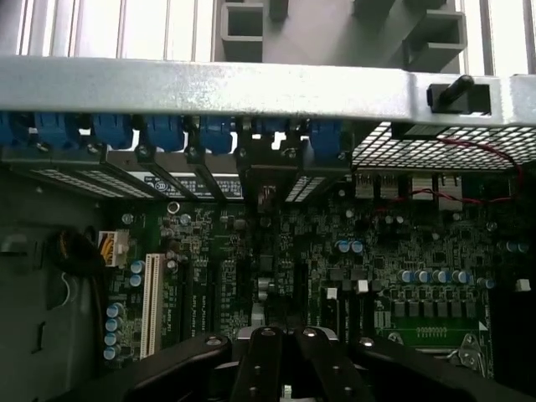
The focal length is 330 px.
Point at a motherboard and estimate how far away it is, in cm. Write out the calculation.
Pixel: (403, 272)
Opposite edges: (109, 277), (494, 286)
Size in pixels = sqrt((494 - 109)^2 + (286 - 277)^2) = 385 px
Physical size: about 27.7 cm
Depth = focal length * physical size / size in pixels = 330 * 27.7 / 385 = 23.7 cm
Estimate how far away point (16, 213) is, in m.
0.152
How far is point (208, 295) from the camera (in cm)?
23.3
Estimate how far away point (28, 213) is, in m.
0.160
